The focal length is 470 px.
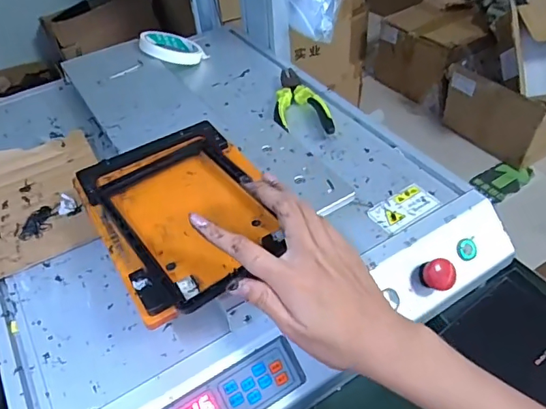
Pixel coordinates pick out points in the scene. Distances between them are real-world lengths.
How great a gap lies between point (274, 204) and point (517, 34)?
1536mm

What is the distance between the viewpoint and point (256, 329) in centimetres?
38.4

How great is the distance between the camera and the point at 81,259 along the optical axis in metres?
0.45

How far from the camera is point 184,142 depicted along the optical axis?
48.4cm

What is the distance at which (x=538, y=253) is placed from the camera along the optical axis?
5.548ft

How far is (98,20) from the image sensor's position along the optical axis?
74.42 inches

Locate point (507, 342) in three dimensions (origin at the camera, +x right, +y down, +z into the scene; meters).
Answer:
(0.214, 0.126, 0.428)

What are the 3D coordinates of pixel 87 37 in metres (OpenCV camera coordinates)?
(-0.716, -0.646, 1.818)

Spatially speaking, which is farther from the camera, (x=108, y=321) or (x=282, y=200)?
(x=108, y=321)

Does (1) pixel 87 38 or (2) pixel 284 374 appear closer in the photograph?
(2) pixel 284 374

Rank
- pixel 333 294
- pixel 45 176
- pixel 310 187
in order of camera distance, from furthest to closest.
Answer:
pixel 45 176
pixel 310 187
pixel 333 294

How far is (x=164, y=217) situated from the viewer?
0.42 m

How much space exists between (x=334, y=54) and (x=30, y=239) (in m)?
1.46

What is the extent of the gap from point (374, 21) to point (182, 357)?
2.35m

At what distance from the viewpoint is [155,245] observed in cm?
39.2

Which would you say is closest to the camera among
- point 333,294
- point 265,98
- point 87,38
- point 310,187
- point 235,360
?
point 333,294

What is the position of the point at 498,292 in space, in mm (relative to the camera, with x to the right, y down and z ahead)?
(221, 86, 461)

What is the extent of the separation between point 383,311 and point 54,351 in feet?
0.87

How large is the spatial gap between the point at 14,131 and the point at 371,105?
5.579 feet

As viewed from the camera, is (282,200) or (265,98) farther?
(265,98)

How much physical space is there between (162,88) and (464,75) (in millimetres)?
1440

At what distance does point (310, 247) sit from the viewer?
0.34m

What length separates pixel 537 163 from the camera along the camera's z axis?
1.84 metres
